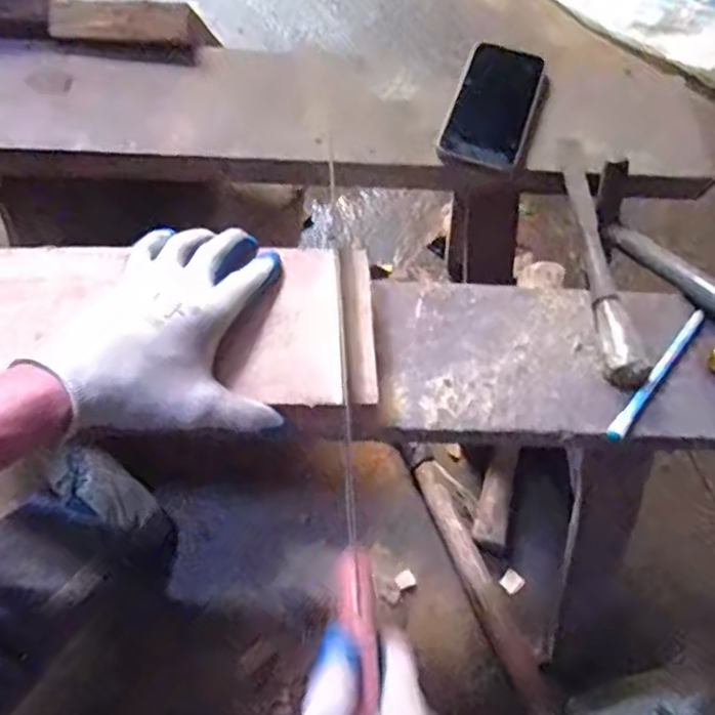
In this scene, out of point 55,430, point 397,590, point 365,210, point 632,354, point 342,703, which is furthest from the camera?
point 365,210

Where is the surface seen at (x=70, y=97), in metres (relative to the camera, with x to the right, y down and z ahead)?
(-0.272, -0.246, 0.638)

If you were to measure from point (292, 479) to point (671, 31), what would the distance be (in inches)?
50.41

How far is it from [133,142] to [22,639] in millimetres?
434

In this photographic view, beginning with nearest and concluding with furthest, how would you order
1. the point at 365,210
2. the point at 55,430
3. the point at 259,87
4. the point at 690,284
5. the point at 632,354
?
1. the point at 55,430
2. the point at 632,354
3. the point at 690,284
4. the point at 259,87
5. the point at 365,210

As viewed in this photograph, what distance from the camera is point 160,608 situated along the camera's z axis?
33.63 inches

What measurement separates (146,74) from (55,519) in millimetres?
471

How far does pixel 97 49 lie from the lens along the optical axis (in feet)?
2.19

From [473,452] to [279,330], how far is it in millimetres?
564

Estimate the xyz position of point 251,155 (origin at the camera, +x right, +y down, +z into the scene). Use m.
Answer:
(-0.096, -0.184, 0.612)

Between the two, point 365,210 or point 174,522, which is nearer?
point 174,522

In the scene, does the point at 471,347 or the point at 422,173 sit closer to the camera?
the point at 471,347

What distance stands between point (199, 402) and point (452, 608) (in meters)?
0.59

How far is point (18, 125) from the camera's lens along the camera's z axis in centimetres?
61.0

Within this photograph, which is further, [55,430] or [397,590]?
[397,590]

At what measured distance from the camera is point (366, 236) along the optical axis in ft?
3.90

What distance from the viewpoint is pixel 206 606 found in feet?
2.82

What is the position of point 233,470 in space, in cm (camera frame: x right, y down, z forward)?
(-17.0, 15.4, 91.9)

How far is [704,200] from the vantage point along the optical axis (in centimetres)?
125.2

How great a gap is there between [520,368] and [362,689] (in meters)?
0.27

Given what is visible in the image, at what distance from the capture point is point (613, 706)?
30.32 inches

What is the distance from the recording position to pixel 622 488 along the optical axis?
867 mm

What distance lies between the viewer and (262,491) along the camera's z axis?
0.91 meters
